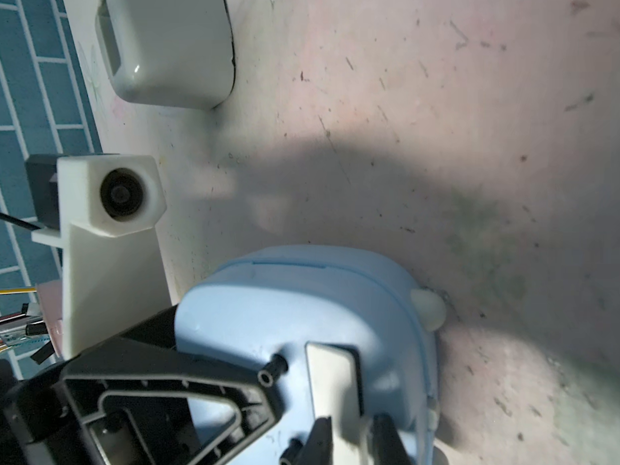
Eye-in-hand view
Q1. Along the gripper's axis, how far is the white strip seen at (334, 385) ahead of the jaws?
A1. Counting only the direction the gripper points, the white strip seen at (334, 385) is ahead of the jaw tips by 0.9 cm.

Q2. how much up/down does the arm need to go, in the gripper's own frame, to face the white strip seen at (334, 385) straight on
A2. In the wrist view, the vertical jog that puts the tool tip in line with the white strip seen at (334, 385) is 0.7 cm up.

